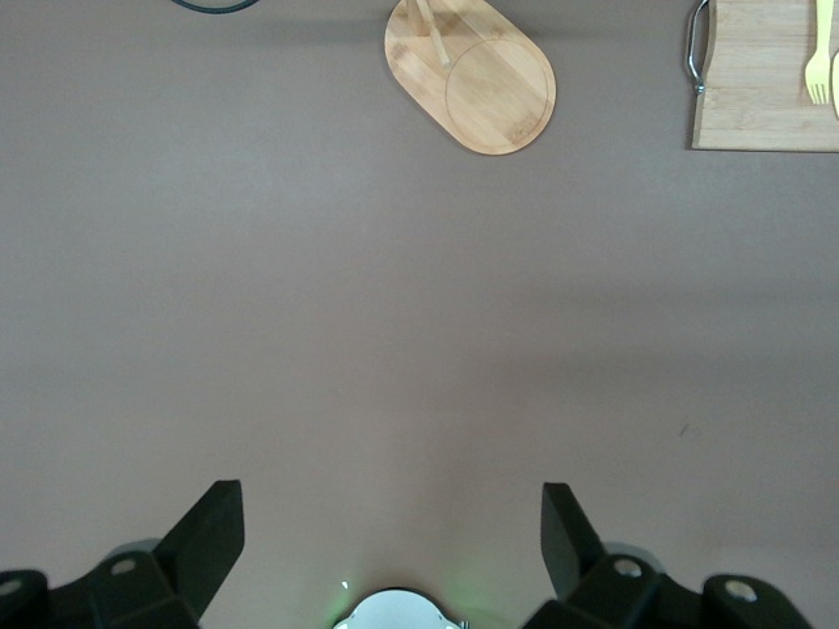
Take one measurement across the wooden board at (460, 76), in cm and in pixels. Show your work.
Physical span ≈ 13.6 cm
Edge pixels: (427, 112), (511, 24)
Span in the image = √((511 − 427)² + (112 − 24)²) = 122 px
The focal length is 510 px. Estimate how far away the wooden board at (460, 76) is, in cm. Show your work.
Distance from the camera = focal length × physical span ÷ span in the image = 510 × 13.6 ÷ 122 = 56.9 cm
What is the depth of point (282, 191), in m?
0.628
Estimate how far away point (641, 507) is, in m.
0.695
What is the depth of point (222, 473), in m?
0.700
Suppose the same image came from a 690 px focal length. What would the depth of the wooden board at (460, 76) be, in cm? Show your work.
Distance from the camera = focal length × physical span ÷ span in the image = 690 × 13.6 ÷ 122 = 76.9 cm
